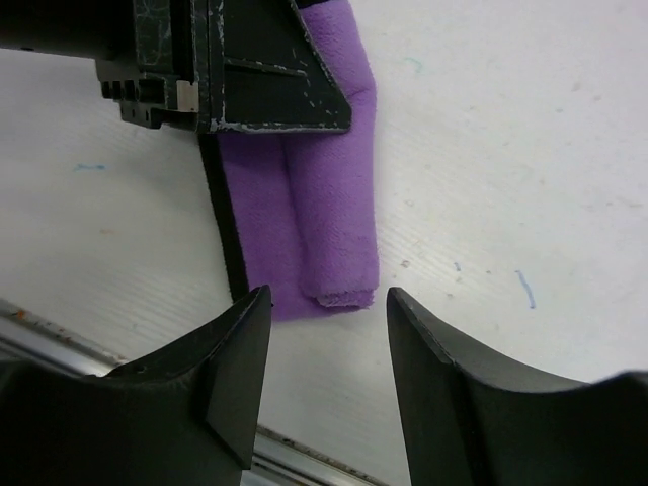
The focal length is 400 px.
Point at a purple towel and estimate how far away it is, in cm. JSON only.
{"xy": [327, 203], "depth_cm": 19.4}
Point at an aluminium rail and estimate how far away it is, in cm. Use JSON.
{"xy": [304, 465], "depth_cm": 21.6}
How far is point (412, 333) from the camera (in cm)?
10.3
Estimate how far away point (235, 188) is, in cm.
21.0
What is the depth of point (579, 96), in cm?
25.1
